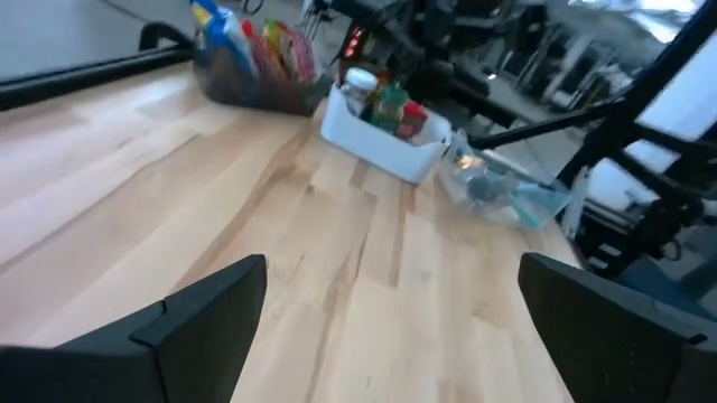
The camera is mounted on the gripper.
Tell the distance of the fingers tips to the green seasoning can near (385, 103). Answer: 44.2 cm
